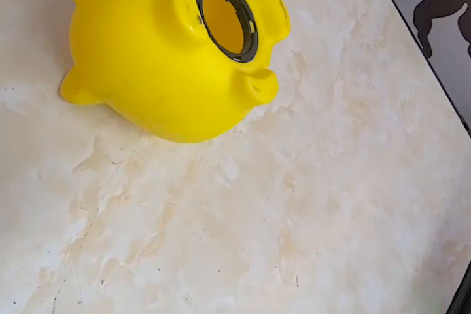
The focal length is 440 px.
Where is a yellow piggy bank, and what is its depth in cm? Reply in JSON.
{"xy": [174, 33], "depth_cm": 20.1}
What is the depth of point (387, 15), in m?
0.517
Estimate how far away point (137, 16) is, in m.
0.203
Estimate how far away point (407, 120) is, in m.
0.477
